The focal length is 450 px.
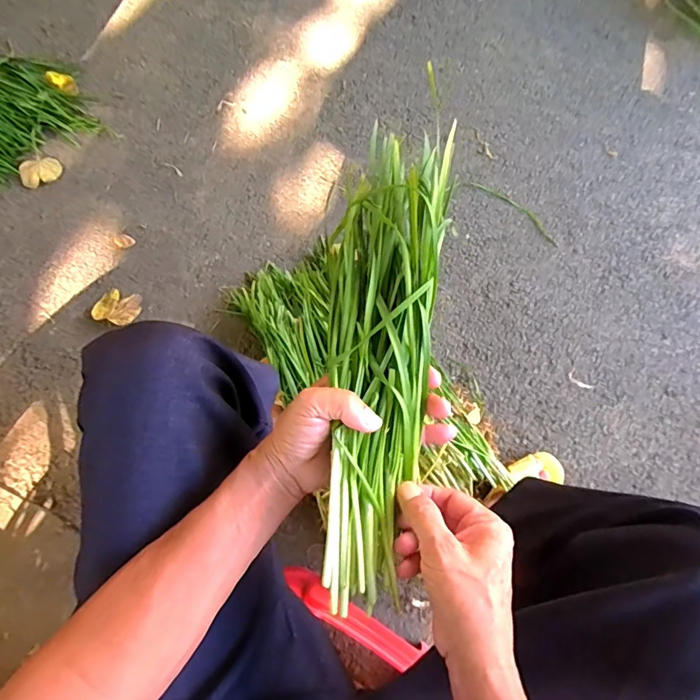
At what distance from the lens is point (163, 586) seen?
0.977ft

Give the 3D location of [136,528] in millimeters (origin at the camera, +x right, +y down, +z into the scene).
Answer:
(-155, 130, 335)

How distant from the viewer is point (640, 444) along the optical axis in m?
0.76

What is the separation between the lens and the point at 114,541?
337 millimetres

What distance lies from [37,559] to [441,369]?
2.397 ft

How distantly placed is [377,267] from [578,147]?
794mm

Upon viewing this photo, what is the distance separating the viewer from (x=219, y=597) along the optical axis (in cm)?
31.3

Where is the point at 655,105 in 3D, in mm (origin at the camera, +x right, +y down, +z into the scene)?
(642, -514, 941)

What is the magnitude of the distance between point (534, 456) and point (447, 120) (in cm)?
69.5

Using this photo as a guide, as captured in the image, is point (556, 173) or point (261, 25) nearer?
point (556, 173)

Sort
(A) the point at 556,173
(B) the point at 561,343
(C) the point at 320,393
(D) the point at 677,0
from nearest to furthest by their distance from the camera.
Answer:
(C) the point at 320,393, (B) the point at 561,343, (A) the point at 556,173, (D) the point at 677,0

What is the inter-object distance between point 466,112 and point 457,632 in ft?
3.19

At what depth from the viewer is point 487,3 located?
3.365 feet

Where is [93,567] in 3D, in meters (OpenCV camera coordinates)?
(-0.187, 0.159, 0.337)

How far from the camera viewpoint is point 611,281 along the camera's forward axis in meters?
0.84

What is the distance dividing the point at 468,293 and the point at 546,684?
629mm

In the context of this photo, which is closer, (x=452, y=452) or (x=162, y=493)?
(x=162, y=493)

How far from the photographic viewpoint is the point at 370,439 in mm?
326

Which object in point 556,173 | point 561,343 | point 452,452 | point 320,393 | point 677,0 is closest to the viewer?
point 320,393

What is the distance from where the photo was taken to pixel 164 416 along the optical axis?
0.35m

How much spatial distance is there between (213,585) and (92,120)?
1021 millimetres

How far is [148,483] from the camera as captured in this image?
341 millimetres
